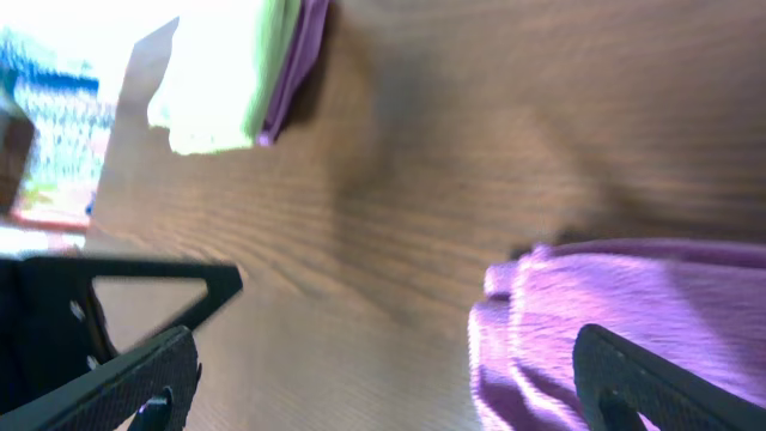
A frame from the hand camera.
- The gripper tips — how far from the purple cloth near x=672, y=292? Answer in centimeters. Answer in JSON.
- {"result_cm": 9.9}
